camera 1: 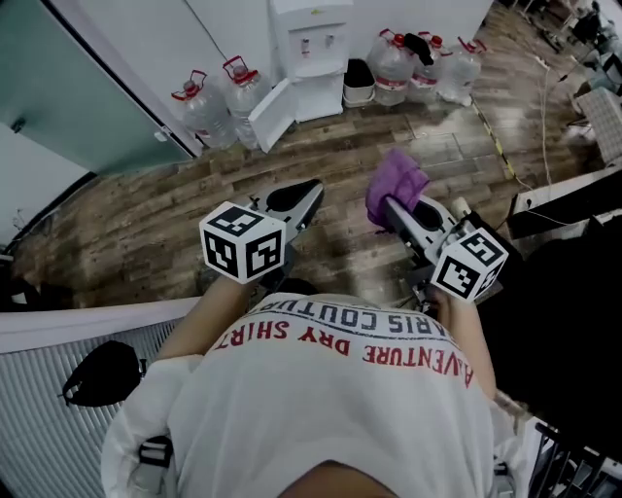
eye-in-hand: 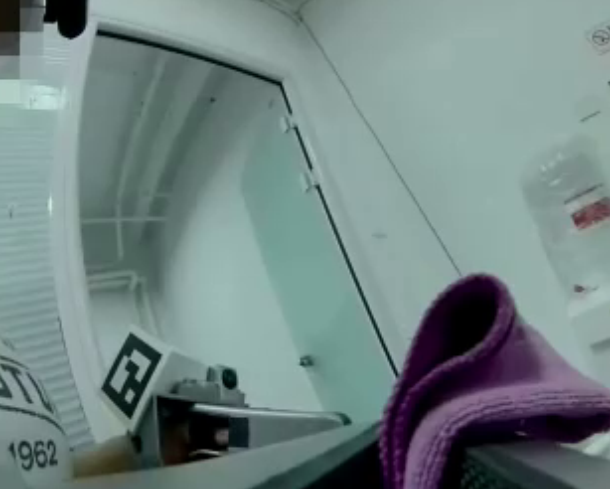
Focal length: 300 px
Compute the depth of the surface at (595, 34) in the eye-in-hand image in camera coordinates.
around 0.62 metres
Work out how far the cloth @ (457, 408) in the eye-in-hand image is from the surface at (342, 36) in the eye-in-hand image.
around 1.96 metres
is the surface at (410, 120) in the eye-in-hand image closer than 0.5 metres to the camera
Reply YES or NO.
NO
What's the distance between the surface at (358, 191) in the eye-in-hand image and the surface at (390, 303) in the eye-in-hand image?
around 0.55 metres
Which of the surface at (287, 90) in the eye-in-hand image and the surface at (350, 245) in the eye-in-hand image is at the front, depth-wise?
the surface at (350, 245) in the eye-in-hand image
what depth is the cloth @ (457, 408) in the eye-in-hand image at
around 0.07 metres
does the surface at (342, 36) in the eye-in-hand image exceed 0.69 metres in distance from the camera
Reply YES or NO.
YES
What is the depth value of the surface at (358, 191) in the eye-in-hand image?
around 1.40 metres
